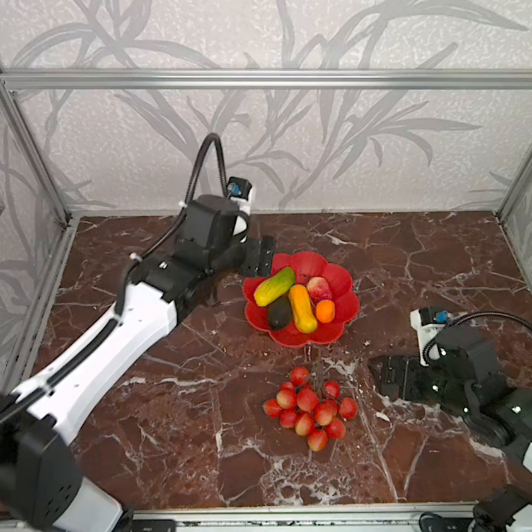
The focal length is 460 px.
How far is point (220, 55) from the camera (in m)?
0.95
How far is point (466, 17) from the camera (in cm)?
89.5
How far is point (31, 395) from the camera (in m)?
0.44
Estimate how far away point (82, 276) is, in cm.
111.5
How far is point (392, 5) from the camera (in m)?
0.88
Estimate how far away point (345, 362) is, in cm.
97.2
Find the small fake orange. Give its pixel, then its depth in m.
(324, 311), 0.998 m
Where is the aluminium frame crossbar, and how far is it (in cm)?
(491, 78), 98.7 cm
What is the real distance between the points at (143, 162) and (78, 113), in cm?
18.7
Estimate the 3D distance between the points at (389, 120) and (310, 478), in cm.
77.8
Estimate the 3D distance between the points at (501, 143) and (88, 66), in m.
0.96
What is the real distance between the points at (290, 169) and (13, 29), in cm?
66.0
